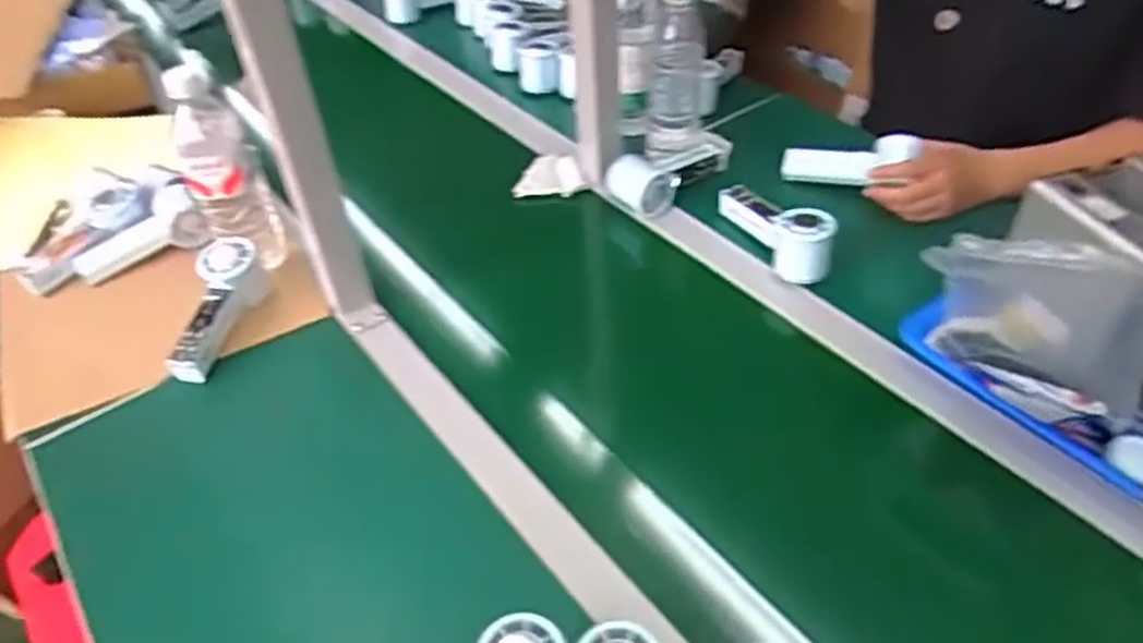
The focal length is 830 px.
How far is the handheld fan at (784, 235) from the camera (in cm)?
84.9
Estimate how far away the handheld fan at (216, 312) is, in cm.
79.4
